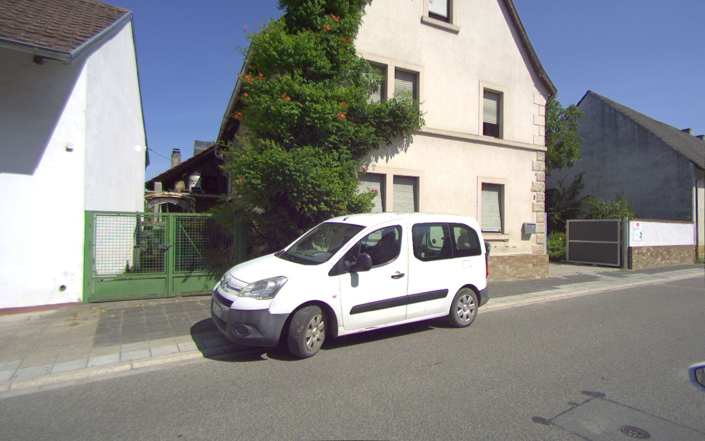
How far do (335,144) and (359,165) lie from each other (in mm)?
948

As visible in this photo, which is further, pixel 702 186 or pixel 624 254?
pixel 702 186

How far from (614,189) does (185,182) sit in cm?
2320

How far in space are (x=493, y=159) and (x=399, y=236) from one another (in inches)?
265

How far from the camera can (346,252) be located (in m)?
4.65

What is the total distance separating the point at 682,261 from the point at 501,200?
12131 millimetres

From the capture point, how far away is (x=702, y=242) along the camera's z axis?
18.8 m

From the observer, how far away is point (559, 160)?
811 inches

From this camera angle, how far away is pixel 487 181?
35.0ft

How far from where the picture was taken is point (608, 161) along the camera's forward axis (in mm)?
20973

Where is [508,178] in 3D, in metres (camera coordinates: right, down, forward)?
(4.60, -1.30, 10.88)

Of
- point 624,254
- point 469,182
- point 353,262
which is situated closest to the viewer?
point 353,262

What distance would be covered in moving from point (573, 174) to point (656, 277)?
39.9ft

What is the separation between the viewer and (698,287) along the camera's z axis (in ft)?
31.6

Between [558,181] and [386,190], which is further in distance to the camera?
[558,181]

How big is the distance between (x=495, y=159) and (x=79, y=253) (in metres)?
10.2

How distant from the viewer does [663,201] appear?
18.6 m

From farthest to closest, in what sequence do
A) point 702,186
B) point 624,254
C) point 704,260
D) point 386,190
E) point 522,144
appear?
point 702,186 > point 704,260 > point 624,254 > point 522,144 > point 386,190

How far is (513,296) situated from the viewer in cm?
808

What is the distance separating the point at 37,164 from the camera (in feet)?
19.7

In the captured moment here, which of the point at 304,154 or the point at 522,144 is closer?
the point at 304,154

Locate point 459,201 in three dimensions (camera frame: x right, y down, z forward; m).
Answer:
(2.89, -0.58, 10.04)

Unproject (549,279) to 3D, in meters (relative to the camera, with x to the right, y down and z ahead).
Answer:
(5.63, 1.56, 10.49)
